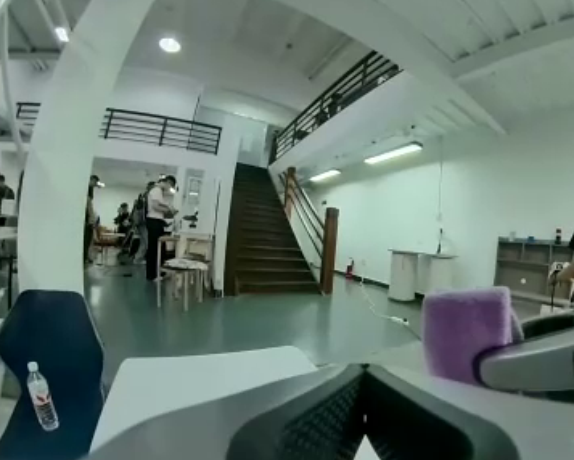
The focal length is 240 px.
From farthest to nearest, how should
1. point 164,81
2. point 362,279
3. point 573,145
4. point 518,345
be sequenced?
1. point 164,81
2. point 362,279
3. point 573,145
4. point 518,345

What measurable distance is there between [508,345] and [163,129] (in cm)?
681.5

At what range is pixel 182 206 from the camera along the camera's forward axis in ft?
18.09

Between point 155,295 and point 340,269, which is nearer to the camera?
point 155,295

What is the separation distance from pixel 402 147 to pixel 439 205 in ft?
3.15

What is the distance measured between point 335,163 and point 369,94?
1919 mm

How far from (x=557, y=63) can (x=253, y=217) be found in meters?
4.61

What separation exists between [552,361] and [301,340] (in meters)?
1.94

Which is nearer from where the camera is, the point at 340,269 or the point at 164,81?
the point at 340,269

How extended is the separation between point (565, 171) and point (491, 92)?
1164 millimetres

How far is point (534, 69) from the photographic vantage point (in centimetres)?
124.1

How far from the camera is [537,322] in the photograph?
117 mm

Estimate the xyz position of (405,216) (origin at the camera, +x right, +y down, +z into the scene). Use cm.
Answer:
(179.7, -23.0, 342.1)

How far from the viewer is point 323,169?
494.4 centimetres

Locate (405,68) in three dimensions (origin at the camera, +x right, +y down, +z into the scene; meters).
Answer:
(0.903, -1.389, 1.675)

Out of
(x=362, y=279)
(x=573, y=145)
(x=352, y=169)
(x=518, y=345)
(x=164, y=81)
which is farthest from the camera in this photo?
(x=164, y=81)

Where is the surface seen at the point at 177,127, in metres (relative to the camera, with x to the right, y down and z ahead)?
(-2.728, -2.441, 5.850)

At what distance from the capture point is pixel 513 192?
194.8 centimetres

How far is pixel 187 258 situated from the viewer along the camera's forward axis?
3.13 m

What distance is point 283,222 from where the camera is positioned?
465.3cm

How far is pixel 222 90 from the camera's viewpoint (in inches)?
247.71

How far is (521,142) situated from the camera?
1.88m

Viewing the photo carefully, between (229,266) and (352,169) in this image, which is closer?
(229,266)
